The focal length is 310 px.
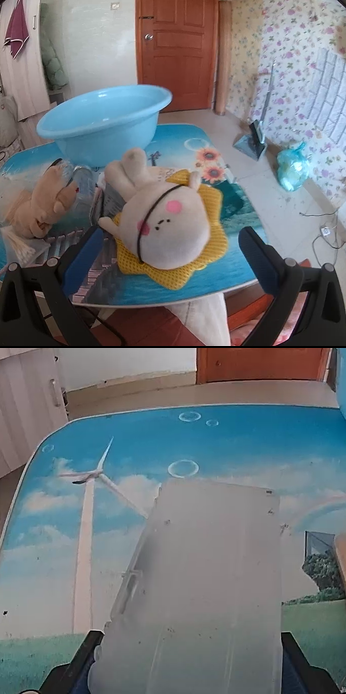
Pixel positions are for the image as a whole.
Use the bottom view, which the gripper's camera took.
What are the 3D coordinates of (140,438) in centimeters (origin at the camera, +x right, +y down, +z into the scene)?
(-2.7, -6.7, 24.7)

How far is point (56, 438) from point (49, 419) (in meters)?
0.79

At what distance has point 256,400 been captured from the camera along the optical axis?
1.48 m

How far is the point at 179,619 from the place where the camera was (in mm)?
99

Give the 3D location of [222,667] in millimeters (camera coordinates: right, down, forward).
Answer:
(15, 44, 87)

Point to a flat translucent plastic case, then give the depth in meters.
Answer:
(201, 592), 0.107 meters

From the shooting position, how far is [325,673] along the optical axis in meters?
0.08

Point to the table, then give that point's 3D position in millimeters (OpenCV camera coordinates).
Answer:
[237, 445], at (49, -59, 234)

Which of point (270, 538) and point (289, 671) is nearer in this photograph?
point (289, 671)

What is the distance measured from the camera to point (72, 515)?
187 mm

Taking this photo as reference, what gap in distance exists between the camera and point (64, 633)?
132 mm

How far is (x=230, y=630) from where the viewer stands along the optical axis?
0.313 ft

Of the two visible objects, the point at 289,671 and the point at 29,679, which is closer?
the point at 289,671

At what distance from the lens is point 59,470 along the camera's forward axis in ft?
0.73

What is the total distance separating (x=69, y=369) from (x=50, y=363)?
63.2 centimetres

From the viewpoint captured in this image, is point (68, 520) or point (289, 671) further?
point (68, 520)

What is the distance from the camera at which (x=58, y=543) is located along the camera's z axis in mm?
171

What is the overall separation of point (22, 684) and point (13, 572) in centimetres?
6.6

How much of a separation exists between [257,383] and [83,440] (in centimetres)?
167.7
